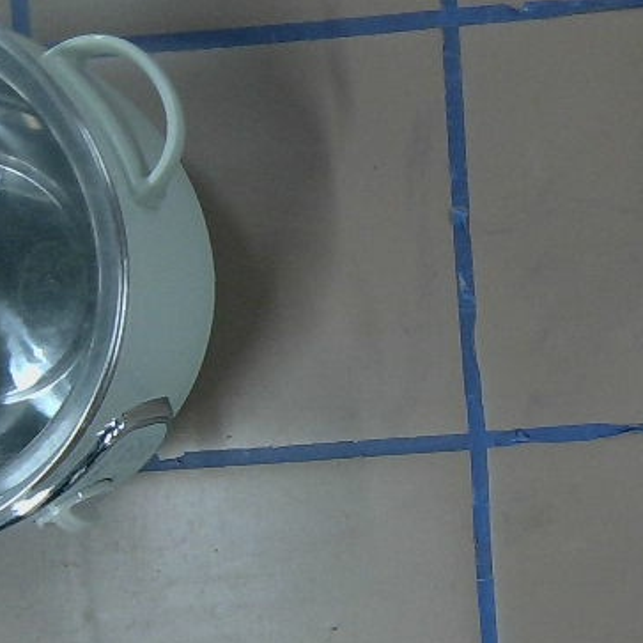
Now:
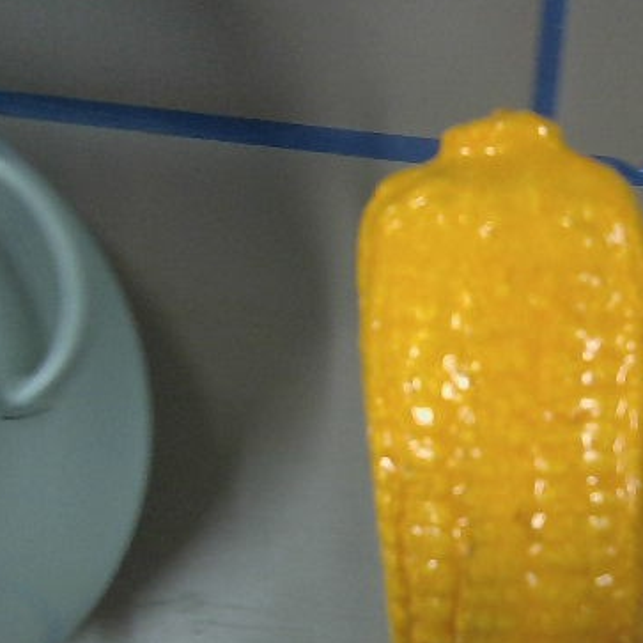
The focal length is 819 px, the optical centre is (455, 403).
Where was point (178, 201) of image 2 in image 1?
[198, 95]
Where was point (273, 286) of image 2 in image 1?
[277, 144]
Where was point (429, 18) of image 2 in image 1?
out of view
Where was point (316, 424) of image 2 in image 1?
[325, 239]
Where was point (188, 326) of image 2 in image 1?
[221, 185]
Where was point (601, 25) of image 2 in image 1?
out of view
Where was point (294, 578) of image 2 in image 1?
[329, 355]
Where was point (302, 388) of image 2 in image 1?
[310, 215]
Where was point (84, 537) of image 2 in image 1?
[185, 312]
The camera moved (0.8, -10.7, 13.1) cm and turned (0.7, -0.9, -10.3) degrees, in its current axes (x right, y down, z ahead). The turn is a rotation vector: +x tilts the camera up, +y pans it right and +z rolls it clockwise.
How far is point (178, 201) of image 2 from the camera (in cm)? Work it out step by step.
Match in image 1: (198, 95)
Lens distortion: small
Without the rotation = (198, 95) rotated by (-0.7, 0.9, 10.3) degrees = (271, 68)
Parallax in y = 68 - 201 = -133 px
Pixels from centre = 68 - 403 = -335 px
Depth = (focal length · move down - pixels from centre · move ahead) / parallax = (819 · (-10.7) - (-335) · 13.1) / (-133) = (-8763.3 - (-4388.5)) / (-133) = -4374.8 / (-133) = 32.9 cm
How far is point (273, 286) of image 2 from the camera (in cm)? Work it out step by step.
Match in image 1: (277, 144)
Lens distortion: small
Without the rotation = (277, 144) rotated by (-0.7, 0.9, 10.3) degrees = (339, 129)
Parallax in y = 129 - 286 = -157 px
Pixels from centre = 129 - 403 = -274 px
Depth = (focal length · move down - pixels from centre · move ahead) / parallax = (819 · (-10.7) - (-274) · 13.1) / (-157) = (-8763.3 - (-3589.4)) / (-157) = -5173.9 / (-157) = 33.0 cm
